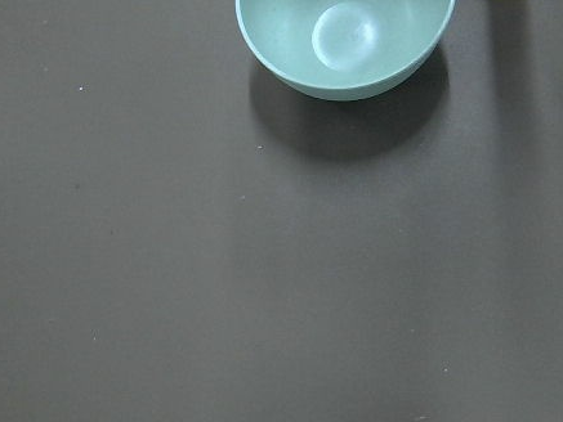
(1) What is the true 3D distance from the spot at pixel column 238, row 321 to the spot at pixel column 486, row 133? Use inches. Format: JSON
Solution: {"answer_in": 7.9}
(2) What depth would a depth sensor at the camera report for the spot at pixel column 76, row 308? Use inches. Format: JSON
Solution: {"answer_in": 15.9}
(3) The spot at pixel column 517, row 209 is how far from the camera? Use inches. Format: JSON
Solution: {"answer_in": 14.3}
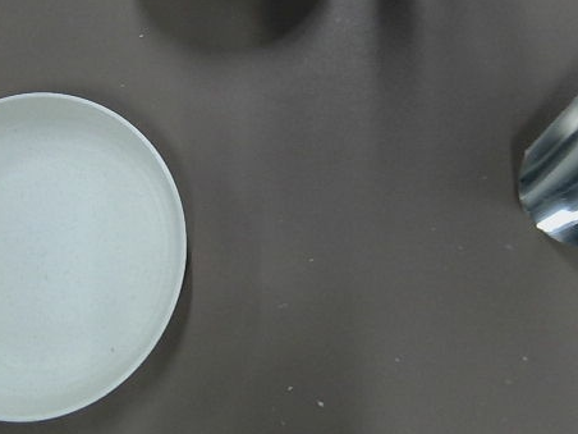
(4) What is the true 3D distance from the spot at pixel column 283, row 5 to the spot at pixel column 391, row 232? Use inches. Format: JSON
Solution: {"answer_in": 6.5}
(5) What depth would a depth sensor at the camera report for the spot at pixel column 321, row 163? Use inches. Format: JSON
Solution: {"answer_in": 14.5}
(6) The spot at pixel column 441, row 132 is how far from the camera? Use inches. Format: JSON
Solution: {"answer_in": 14.4}
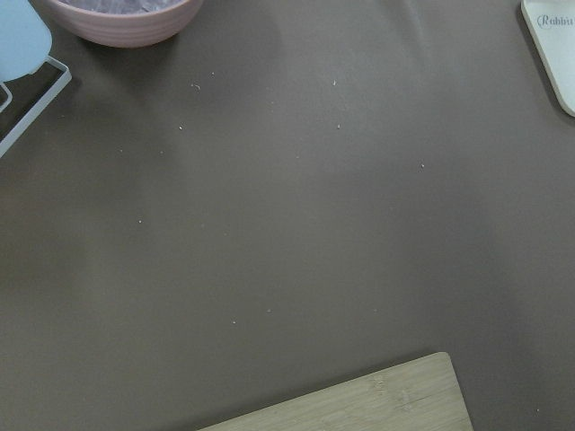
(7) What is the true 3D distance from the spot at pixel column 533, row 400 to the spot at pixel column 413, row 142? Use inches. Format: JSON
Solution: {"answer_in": 12.5}
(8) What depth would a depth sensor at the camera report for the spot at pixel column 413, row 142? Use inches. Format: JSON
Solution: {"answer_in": 20.2}
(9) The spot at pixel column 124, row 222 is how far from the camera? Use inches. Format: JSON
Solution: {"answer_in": 15.9}
